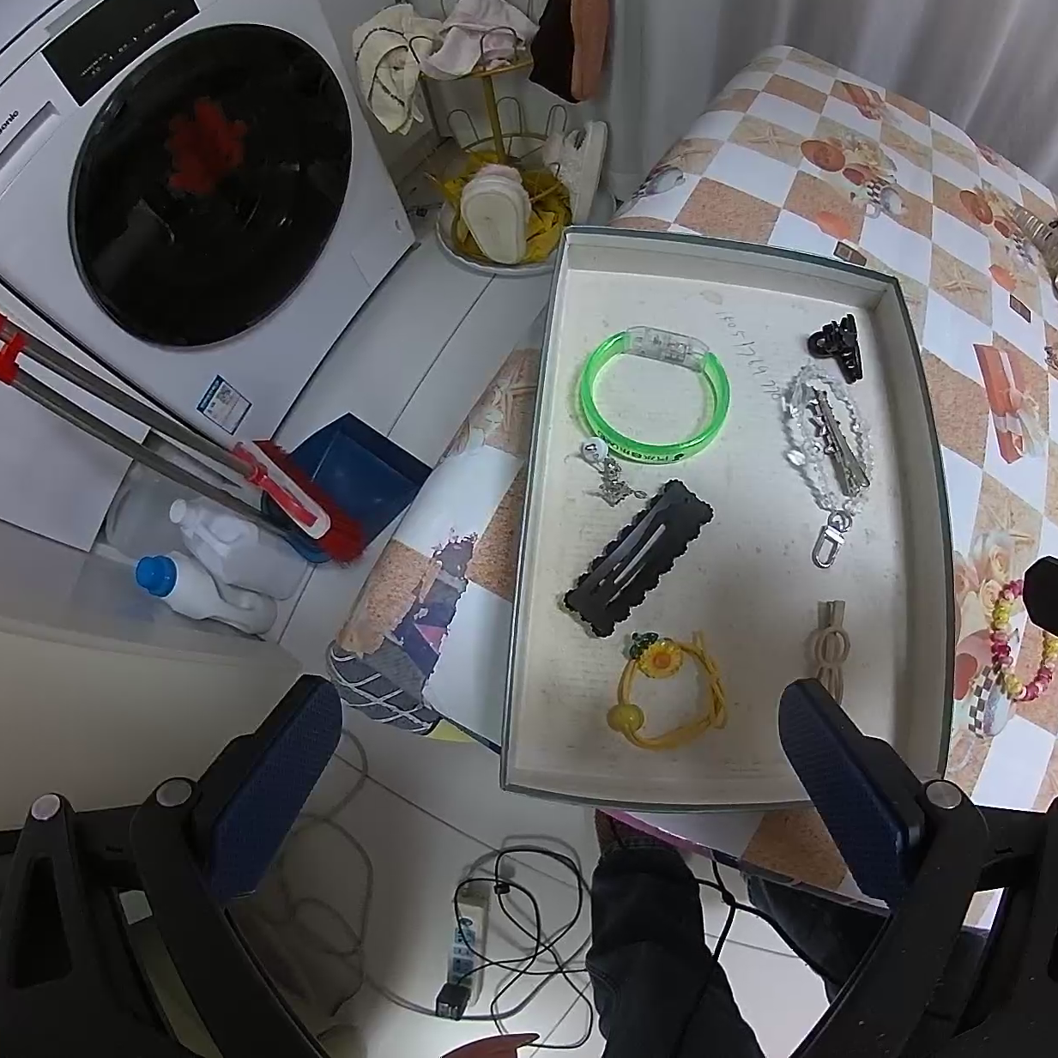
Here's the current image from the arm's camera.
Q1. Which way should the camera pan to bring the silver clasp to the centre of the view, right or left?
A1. right

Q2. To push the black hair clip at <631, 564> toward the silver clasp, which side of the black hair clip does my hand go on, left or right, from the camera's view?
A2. left

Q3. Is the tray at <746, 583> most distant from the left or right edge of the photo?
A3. left

